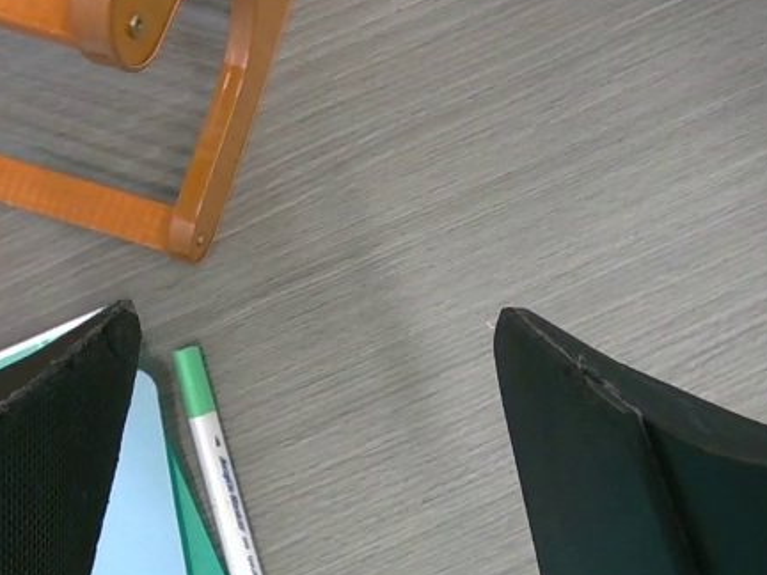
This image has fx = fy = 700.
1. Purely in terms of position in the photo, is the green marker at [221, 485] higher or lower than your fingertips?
lower
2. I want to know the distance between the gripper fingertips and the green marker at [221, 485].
18.2 centimetres
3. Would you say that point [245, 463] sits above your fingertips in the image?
no
